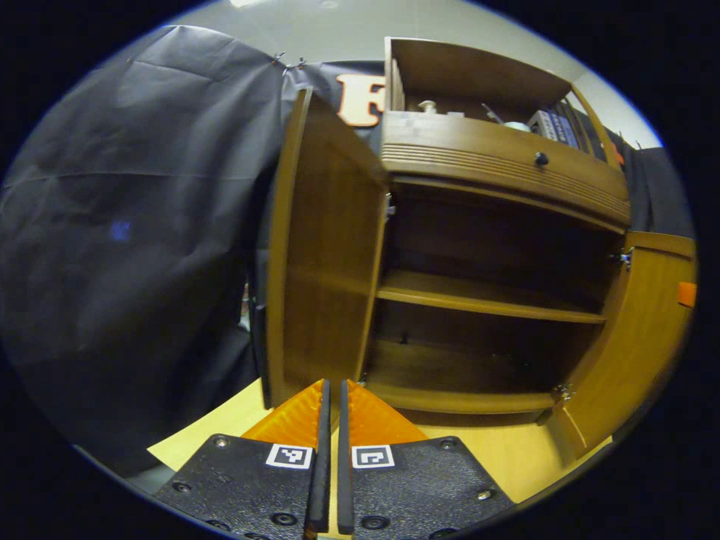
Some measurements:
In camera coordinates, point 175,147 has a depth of 336 millimetres.
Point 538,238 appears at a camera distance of 570 millimetres.
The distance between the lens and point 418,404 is 444 millimetres.
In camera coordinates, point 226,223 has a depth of 505 millimetres.
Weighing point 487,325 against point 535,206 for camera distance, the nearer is point 535,206.
